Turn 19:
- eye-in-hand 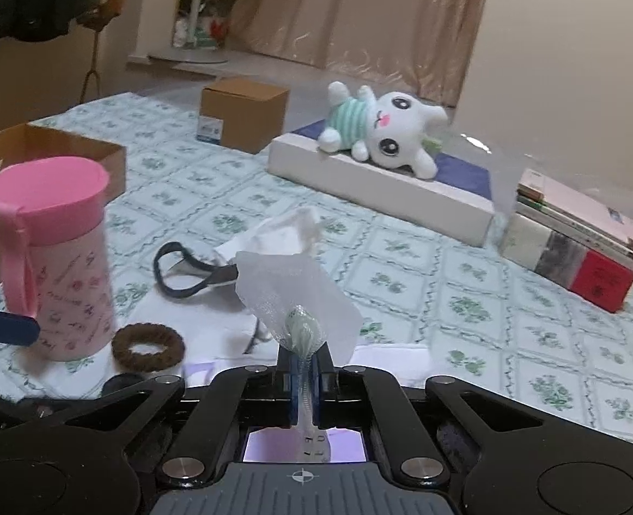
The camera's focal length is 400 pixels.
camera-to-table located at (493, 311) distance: 433 millimeters
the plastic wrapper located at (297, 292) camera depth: 170 millimeters
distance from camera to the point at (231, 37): 2165 millimeters
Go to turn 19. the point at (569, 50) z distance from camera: 1056 millimeters
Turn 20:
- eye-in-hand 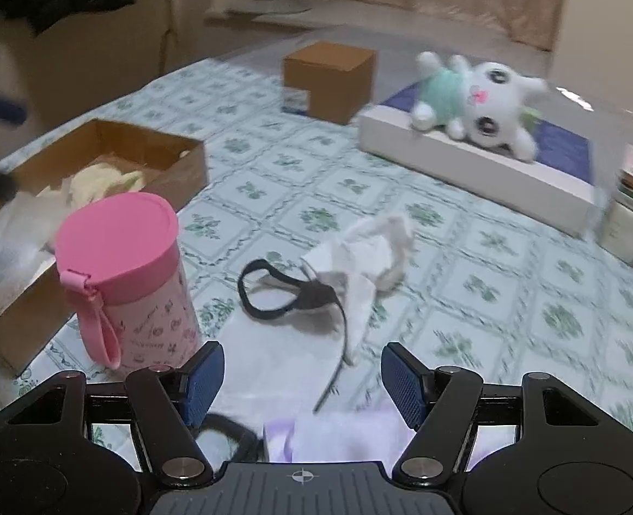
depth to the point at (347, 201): 504 millimeters
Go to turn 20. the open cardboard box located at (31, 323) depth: 294 millimeters
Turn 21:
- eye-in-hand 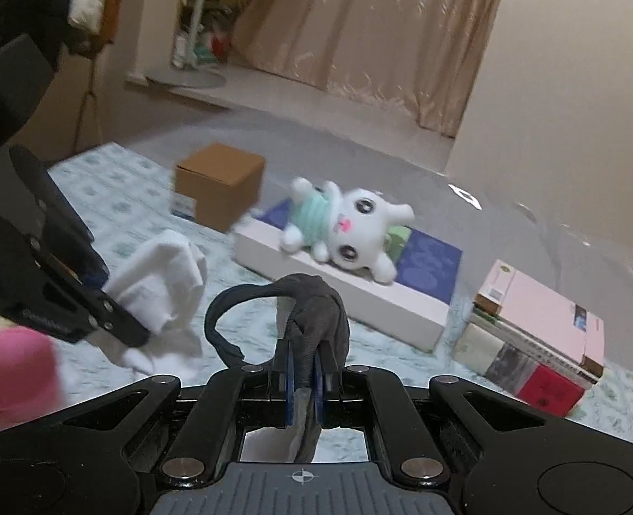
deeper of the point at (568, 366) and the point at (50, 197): the point at (568, 366)
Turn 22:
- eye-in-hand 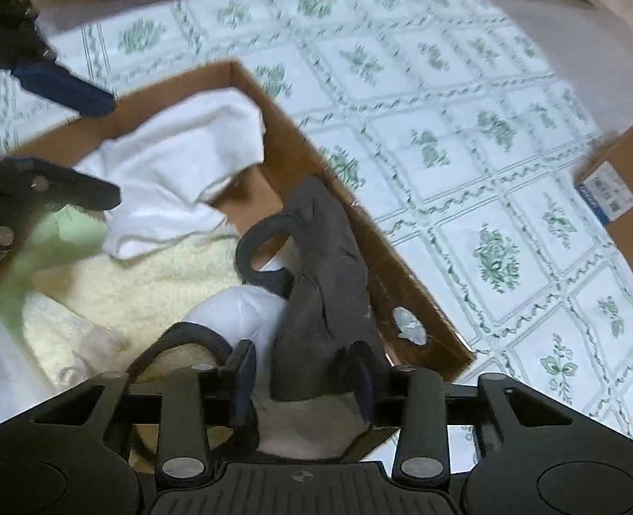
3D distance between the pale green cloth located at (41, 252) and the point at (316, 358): 169 millimeters
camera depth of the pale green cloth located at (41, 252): 195 millimeters
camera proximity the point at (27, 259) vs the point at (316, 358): the point at (316, 358)
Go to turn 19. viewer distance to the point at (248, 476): 55 millimeters
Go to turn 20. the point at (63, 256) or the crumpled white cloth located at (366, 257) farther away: the crumpled white cloth located at (366, 257)
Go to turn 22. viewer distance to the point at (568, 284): 275 millimeters
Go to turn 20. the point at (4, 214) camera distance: 350 millimeters
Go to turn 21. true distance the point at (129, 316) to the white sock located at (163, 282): 31 millimeters
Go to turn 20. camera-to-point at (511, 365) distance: 335 millimeters
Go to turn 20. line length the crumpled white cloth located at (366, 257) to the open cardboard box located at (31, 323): 314 millimeters
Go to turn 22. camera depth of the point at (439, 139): 302 millimeters
